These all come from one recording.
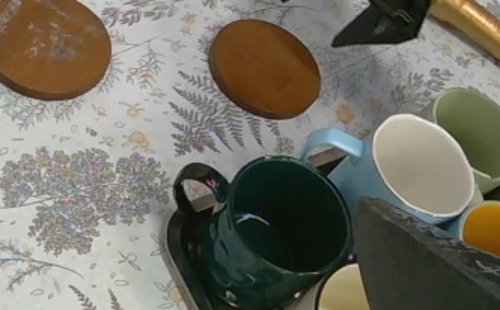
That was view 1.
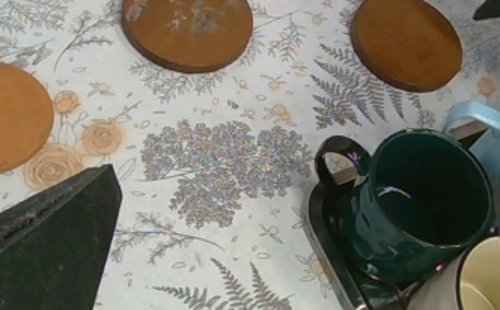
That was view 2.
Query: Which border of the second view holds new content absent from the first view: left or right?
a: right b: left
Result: b: left
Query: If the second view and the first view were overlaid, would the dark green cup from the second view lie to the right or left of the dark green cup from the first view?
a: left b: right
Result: b: right
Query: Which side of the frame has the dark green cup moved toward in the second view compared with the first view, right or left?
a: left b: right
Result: b: right
